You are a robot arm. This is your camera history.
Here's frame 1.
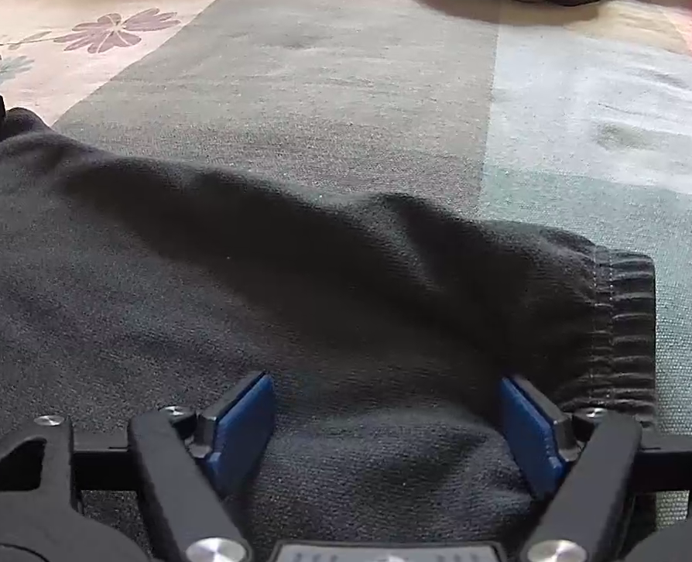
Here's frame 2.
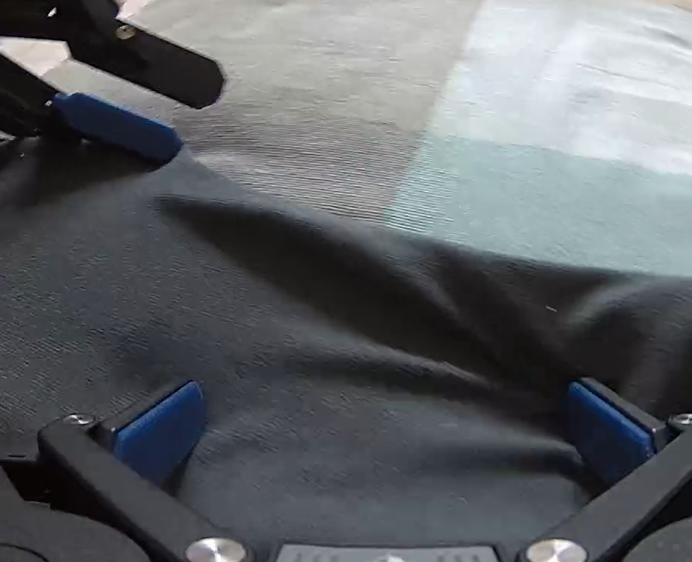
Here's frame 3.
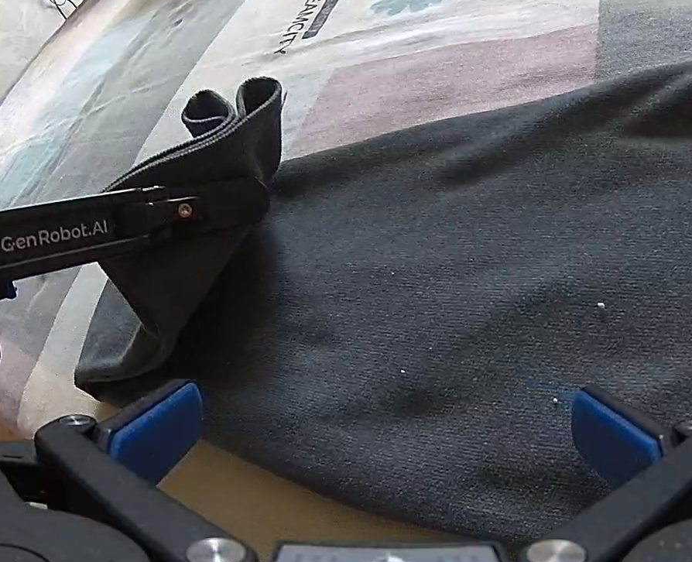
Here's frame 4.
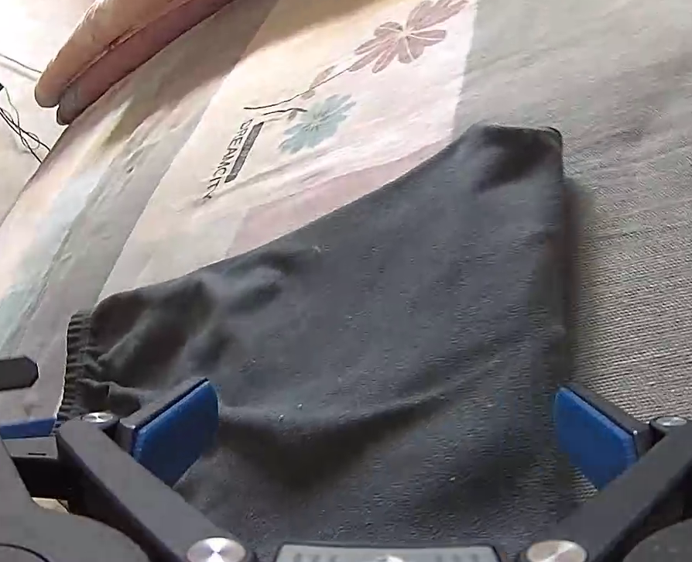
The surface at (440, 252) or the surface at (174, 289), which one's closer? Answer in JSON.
{"result": "surface at (440, 252)"}
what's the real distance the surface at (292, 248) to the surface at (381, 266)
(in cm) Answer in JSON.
{"result_cm": 6.2}
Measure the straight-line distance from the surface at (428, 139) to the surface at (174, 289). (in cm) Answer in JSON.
{"result_cm": 17.7}
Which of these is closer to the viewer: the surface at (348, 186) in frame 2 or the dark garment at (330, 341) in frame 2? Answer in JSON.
{"result": "dark garment at (330, 341) in frame 2"}
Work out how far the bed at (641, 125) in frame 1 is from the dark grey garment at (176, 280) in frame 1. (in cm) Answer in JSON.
{"result_cm": 26.1}
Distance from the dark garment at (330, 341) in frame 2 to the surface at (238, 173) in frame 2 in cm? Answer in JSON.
{"result_cm": 9.5}
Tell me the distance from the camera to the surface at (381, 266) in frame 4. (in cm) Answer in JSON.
{"result_cm": 25.7}
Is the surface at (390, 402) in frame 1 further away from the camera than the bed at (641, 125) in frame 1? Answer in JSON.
{"result": false}
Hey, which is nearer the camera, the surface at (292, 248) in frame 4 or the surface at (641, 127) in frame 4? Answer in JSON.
{"result": "surface at (641, 127) in frame 4"}
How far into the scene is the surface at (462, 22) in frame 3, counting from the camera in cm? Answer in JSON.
{"result_cm": 31.4}
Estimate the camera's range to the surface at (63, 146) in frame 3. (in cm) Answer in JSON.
{"result_cm": 58.2}
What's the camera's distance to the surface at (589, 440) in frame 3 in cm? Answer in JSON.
{"result_cm": 11.4}
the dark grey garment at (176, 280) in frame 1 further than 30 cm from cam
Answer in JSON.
{"result": false}
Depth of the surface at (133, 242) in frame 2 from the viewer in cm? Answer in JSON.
{"result_cm": 18.5}
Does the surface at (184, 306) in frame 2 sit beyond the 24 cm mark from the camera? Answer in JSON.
{"result": false}
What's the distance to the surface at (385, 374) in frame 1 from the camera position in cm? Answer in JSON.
{"result_cm": 16.8}
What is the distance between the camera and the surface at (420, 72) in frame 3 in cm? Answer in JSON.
{"result_cm": 30.5}
